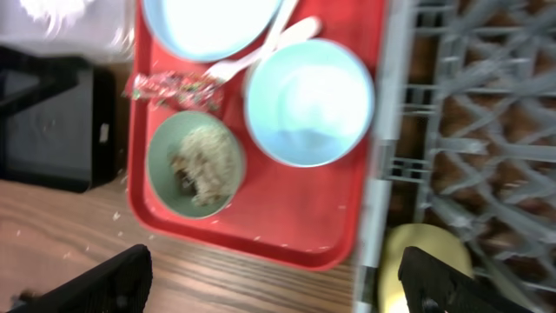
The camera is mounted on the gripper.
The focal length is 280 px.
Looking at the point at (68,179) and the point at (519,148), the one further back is the point at (68,179).
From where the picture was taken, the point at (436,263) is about 7.7 cm away.
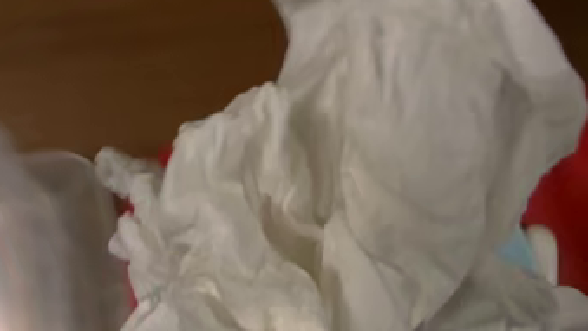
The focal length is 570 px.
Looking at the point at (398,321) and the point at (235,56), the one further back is the point at (235,56).
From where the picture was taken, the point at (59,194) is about 29.6 cm away.
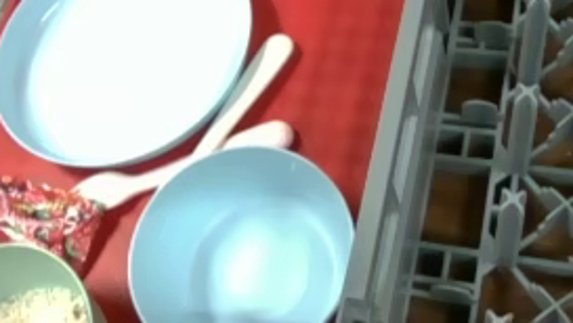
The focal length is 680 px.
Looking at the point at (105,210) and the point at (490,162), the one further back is the point at (105,210).
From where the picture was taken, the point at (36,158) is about 46.5 cm away.
